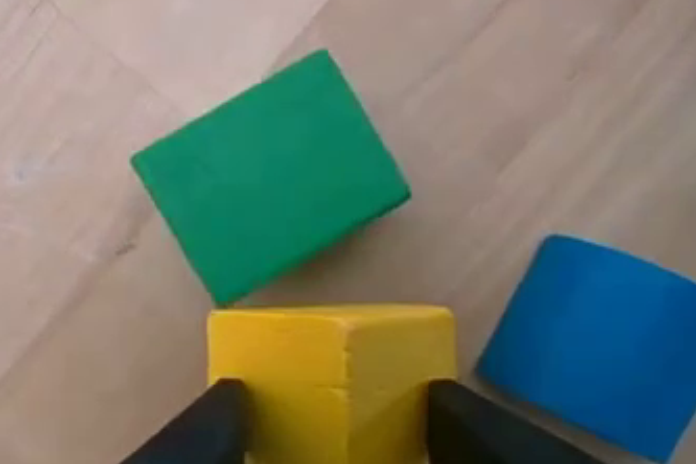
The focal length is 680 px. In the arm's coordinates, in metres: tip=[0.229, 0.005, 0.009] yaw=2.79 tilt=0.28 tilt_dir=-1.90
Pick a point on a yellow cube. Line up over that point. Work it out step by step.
Yellow cube: at (337, 364)
Going straight down, the gripper lands at: (329, 417)
Offset right in the image: about 0.000 m
Offset up in the image: about 0.012 m
Image right, in the arm's axes = (cos(yaw), sin(yaw)) = (cos(2.79), sin(2.79)) = (-0.939, 0.344)
Image up, in the arm's axes = (-sin(yaw), cos(yaw)) = (-0.344, -0.939)
Move = offset right * image right + offset up * image up = 0.000 * (-0.939, 0.344) + 0.012 * (-0.344, -0.939) = (-0.004, -0.011) m
Goal = tip + move = (0.229, 0.005) + (-0.004, -0.011) = (0.225, -0.006) m
Length of the move = sqrt((-0.004)^2 + (-0.011)^2) = 0.012 m
Lined up to begin with (within 0.02 m)? 0.012 < 0.02, so yes
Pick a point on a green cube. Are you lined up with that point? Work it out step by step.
Green cube: at (272, 176)
Going straight down, the gripper lands at: (329, 417)
Offset right in the image: about -0.009 m
Offset up in the image: about 0.038 m
Image right, in the arm's axes = (cos(yaw), sin(yaw)) = (cos(2.79), sin(2.79)) = (-0.939, 0.344)
Image up, in the arm's axes = (-sin(yaw), cos(yaw)) = (-0.344, -0.939)
Move = offset right * image right + offset up * image up = -0.009 * (-0.939, 0.344) + 0.038 * (-0.344, -0.939) = (-0.005, -0.039) m
Goal = tip + move = (0.229, 0.005) + (-0.005, -0.039) = (0.224, -0.034) m
Length of the move = sqrt((-0.005)^2 + (-0.039)^2) = 0.039 m
Lined up (within 0.02 m)? 0.039 >= 0.02, so no
